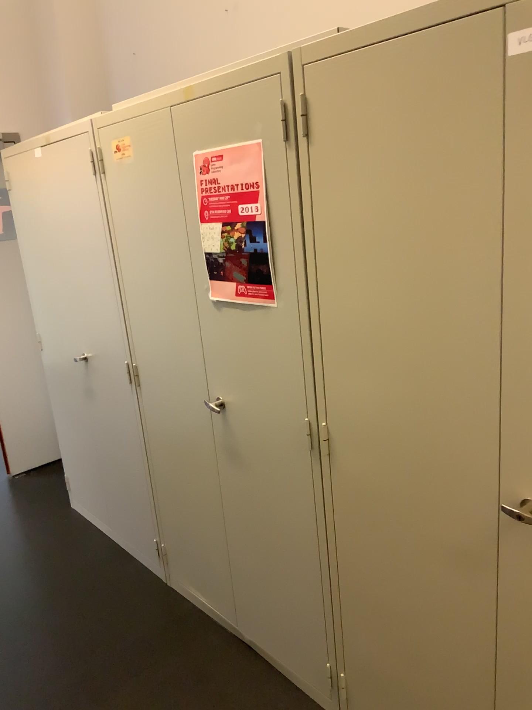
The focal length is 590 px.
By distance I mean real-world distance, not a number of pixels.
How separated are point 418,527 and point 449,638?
0.27 m

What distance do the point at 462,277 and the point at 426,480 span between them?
47cm

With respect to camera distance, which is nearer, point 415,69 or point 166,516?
point 415,69

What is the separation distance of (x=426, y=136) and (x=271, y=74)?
46 cm

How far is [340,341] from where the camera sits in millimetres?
1428

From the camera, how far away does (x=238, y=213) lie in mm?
1595

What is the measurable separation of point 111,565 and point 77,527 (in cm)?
45

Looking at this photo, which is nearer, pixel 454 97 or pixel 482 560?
pixel 454 97

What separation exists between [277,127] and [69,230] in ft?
4.44

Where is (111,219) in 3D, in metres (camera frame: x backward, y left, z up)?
(-2.17, 0.57, 0.47)

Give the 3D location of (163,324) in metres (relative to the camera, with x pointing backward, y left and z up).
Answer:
(-2.06, 0.35, 0.08)

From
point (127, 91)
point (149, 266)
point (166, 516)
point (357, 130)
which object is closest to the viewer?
point (357, 130)

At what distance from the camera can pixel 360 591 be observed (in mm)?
1598

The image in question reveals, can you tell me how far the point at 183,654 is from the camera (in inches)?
84.1

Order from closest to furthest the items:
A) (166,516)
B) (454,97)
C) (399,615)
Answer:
1. (454,97)
2. (399,615)
3. (166,516)

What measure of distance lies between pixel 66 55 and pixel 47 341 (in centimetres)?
171

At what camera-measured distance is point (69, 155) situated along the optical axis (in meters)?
2.31

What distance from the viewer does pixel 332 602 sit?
1704 millimetres

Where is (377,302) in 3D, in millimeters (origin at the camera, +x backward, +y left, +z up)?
(-1318, -250, 100)

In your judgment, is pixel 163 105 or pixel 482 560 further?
pixel 163 105

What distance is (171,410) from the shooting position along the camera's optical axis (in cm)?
216

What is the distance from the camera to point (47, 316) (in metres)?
2.91

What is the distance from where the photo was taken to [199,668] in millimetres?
2064
